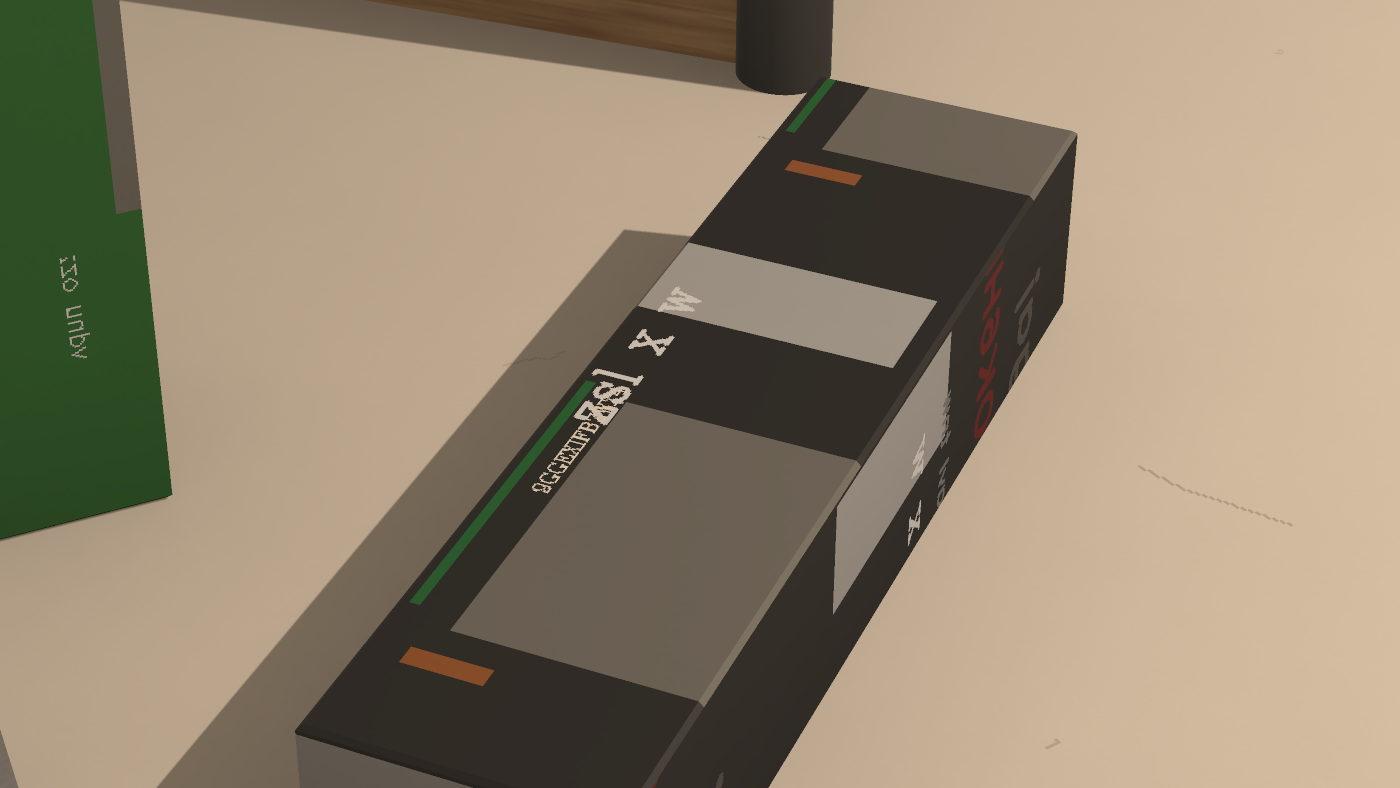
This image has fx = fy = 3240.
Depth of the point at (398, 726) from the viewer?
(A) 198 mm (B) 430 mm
B
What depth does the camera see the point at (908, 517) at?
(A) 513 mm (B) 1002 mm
A
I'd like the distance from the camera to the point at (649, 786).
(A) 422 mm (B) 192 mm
A
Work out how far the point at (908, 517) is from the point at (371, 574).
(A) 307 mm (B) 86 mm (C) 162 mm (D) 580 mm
B
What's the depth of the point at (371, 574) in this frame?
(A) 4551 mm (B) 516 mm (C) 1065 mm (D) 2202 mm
B
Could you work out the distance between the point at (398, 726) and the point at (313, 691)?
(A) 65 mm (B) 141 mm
A
